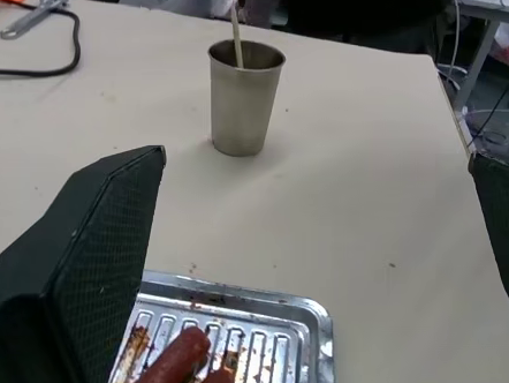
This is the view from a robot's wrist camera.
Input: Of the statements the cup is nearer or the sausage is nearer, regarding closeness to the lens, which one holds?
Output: the sausage is nearer
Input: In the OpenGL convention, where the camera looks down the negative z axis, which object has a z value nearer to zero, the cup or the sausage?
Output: the sausage
